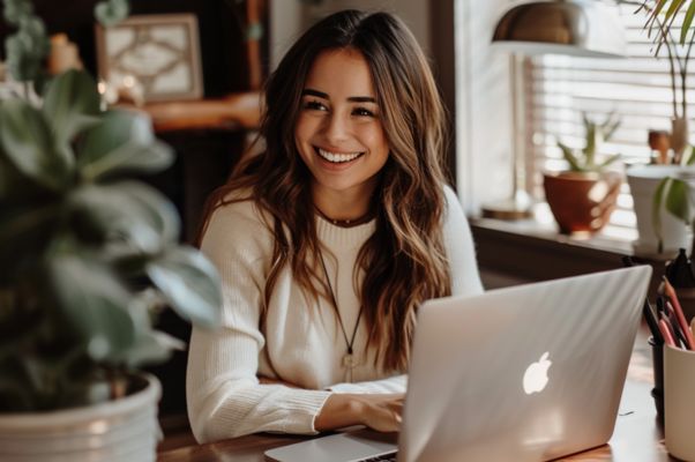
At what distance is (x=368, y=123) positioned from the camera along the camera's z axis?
213cm

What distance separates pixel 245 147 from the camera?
160 inches

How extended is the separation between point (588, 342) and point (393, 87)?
30.3 inches

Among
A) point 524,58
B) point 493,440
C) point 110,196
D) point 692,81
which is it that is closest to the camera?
point 110,196

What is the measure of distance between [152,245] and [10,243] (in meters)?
0.12

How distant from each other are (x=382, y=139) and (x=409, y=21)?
5.14 feet

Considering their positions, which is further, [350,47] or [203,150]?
[203,150]

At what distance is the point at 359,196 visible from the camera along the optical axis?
2.25 m

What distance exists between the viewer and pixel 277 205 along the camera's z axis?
214cm

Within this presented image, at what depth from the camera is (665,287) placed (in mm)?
1702

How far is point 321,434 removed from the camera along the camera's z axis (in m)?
1.72

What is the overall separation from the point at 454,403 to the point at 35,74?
241cm

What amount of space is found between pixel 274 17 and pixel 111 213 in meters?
3.35

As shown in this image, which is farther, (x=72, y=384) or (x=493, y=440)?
(x=493, y=440)

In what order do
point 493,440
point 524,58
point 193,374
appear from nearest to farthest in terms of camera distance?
point 493,440, point 193,374, point 524,58

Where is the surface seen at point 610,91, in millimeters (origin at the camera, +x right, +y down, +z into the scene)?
(738, -391, 3225)

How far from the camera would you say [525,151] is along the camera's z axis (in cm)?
353

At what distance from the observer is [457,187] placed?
138 inches

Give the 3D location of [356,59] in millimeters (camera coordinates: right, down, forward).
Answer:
(16, -316, 2113)

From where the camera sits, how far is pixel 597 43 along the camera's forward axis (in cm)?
268

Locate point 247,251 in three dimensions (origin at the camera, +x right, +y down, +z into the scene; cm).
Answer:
(-18, 4, 207)

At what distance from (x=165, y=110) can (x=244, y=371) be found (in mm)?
2000

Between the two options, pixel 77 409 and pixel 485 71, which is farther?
pixel 485 71
